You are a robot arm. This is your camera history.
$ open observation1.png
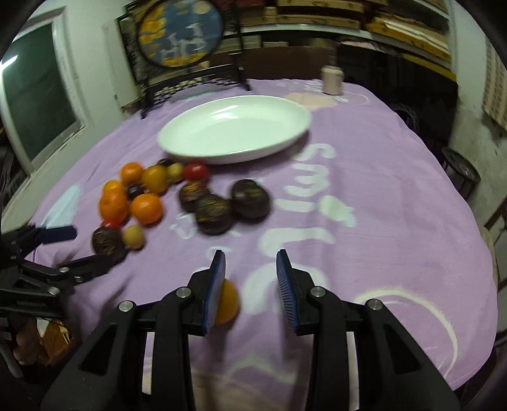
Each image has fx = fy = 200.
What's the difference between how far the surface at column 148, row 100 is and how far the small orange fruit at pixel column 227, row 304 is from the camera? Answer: 448 mm
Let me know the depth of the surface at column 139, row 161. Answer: 305 mm
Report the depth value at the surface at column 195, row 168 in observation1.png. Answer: 223 mm
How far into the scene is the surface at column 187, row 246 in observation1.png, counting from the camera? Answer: 176 mm
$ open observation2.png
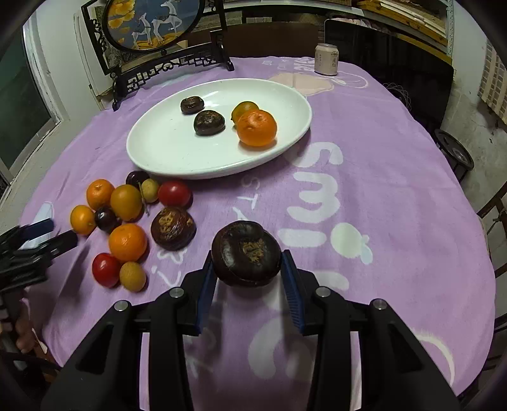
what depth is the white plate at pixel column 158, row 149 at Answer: 237 mm
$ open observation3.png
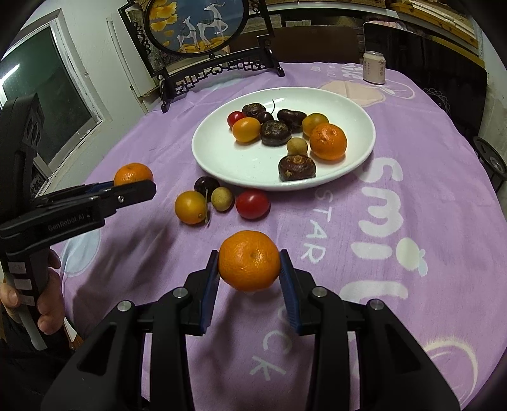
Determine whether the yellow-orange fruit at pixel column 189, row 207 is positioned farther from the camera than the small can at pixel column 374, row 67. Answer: no
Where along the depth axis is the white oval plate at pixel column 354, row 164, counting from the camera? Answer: 168 mm
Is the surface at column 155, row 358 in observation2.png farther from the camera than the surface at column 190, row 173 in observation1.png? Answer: no
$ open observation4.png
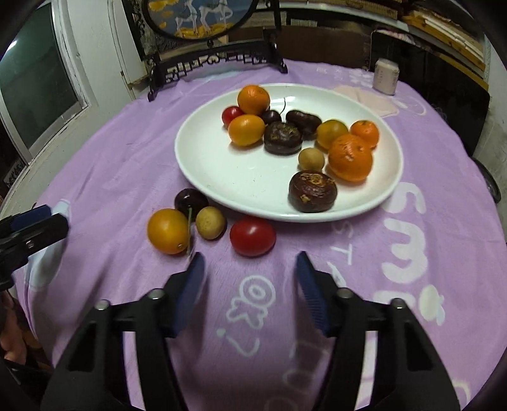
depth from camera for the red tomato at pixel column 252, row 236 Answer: 131 mm
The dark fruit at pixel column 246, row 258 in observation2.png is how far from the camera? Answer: 101 mm
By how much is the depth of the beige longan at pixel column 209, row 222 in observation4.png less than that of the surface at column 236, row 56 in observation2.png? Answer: 791 mm
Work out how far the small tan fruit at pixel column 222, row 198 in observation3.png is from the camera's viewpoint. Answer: 202 mm
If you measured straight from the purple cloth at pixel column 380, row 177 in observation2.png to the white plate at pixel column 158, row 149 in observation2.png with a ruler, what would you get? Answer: 281 mm
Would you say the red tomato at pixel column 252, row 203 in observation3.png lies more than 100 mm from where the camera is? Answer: yes
